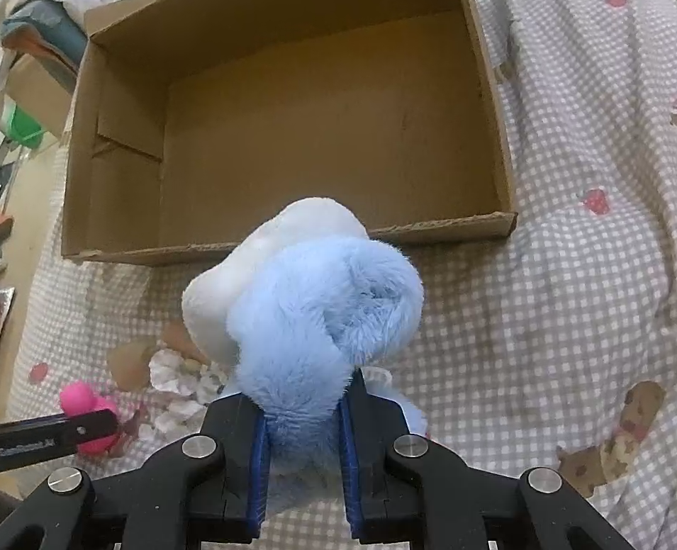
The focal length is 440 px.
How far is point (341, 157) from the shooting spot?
0.978 ft

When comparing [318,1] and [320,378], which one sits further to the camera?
[318,1]

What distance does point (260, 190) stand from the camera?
0.317 metres

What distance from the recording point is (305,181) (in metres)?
0.305

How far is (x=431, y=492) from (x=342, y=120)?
0.911ft

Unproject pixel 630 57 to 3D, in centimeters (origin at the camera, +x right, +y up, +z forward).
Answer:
(22.2, 15.6, 24.1)

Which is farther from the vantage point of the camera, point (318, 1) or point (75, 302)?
point (75, 302)

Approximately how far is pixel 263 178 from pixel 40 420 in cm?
22.8

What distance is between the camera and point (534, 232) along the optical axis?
0.224m

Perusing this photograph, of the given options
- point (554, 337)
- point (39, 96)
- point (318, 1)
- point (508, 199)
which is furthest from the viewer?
point (39, 96)

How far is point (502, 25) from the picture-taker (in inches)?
11.93

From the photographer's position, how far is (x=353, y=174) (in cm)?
29.3

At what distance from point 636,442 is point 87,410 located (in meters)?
0.333

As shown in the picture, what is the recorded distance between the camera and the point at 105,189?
0.297 metres

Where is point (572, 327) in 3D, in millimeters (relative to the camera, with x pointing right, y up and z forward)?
(117, -27, 194)

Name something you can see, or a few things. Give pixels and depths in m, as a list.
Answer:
- fluffy blue-and-white plush toy (310, 309): 0.100 m
- open cardboard box (310, 103): 0.312 m

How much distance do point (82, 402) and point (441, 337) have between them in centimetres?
23.8

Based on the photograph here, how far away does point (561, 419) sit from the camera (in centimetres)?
18.5
